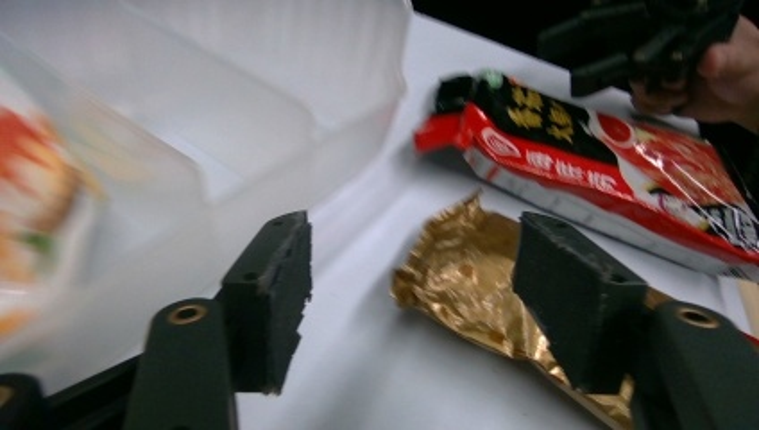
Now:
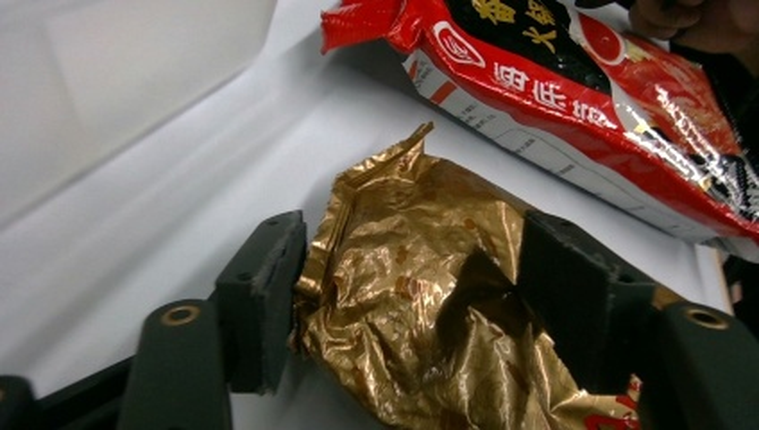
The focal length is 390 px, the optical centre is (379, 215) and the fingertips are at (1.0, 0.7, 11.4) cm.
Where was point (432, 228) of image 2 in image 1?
[483, 244]
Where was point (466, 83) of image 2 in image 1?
[505, 165]
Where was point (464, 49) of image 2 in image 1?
[505, 145]
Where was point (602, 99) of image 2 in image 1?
[611, 169]
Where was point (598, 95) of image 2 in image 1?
[608, 167]
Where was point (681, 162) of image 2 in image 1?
[679, 209]
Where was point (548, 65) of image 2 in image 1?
[567, 150]
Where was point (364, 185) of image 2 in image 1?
[442, 227]
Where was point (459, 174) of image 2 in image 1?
[502, 220]
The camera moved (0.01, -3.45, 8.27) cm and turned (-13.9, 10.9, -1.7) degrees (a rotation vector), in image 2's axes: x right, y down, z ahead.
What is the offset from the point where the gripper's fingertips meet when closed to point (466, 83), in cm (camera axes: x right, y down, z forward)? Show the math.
Same point in image 1: (505, 165)
Lens distortion: small
With the camera's turn undone = (505, 165) rotated by (13.9, -10.9, 1.7) degrees = (435, 71)
Parallax in x = 435 - 466 = -31 px
Pixels from centre = 435 - 379 = 56 px
Depth = (focal length * move right - pixels from centre * move ahead) / parallax = (390 * 0.01 - 56 * 8.27) / (-31) = (3.9 - 463.12) / (-31) = -459.22 / (-31) = 14.8 cm
Right of the camera = (x - centre x) * depth / focal length = (466 - 379) * 14.8 / 390 = 3.3 cm
Down from the camera = (y - centre y) * depth / focal length = (83 - 215) * 14.8 / 390 = -5.0 cm
Offset = (right, down, depth) - fingertips = (3.3, -5.0, 14.8) - (1.0, 0.7, 11.4) = (2.3, -5.7, 3.4) cm
Would the fingertips close on that exact spot? no
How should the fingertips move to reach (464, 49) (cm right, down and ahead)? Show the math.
Same point in image 1: (505, 145)
Lens distortion: small
With the camera's turn undone = (505, 145) rotated by (13.9, -10.9, 1.7) degrees = (436, 49)
Parallax in x = 436 - 464 = -28 px
Pixels from centre = 436 - 379 = 57 px
Depth = (focal length * move right - pixels from centre * move ahead) / parallax = (390 * 0.01 - 57 * 8.27) / (-28) = (3.9 - 471.39) / (-28) = -467.49 / (-28) = 16.7 cm
Right of the camera = (x - centre x) * depth / focal length = (464 - 379) * 16.7 / 390 = 3.6 cm
Down from the camera = (y - centre y) * depth / focal length = (49 - 215) * 16.7 / 390 = -7.1 cm
Offset = (right, down, depth) - fingertips = (3.6, -7.1, 16.7) - (1.0, 0.7, 11.4) = (2.6, -7.8, 5.3) cm
Would the fingertips close on that exact spot? no
